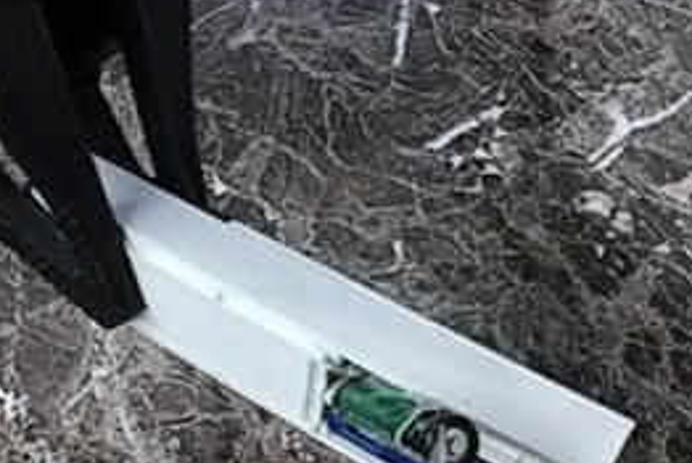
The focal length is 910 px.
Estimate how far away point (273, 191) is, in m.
0.398
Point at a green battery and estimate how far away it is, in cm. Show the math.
Location: (368, 406)
Opposite edges: (330, 387), (476, 455)
Size in the image = sqrt((476 - 330)^2 + (455 - 387)^2) = 161 px
Physical size ≈ 3.3 cm
Distance from the camera = focal length * physical size / size in the image = 910 * 3.3 / 161 = 18.7 cm
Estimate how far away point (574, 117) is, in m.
0.390
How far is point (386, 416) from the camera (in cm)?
17.7
